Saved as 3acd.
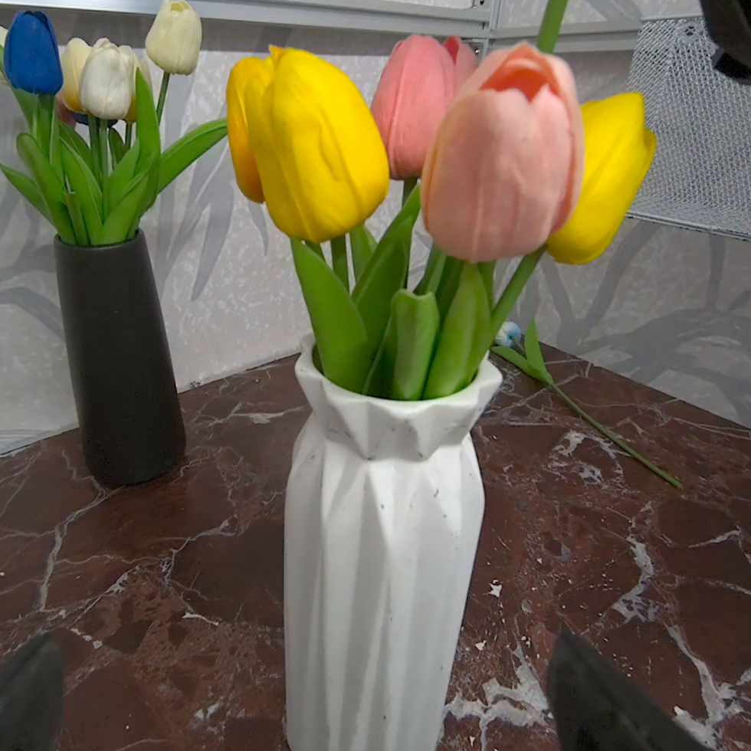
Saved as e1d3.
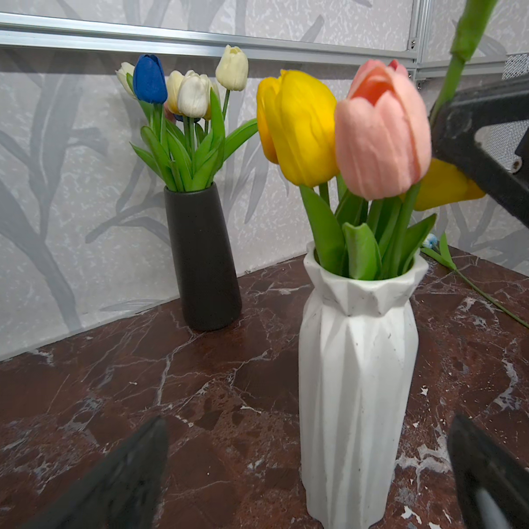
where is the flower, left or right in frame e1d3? right
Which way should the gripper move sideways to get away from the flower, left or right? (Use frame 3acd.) left
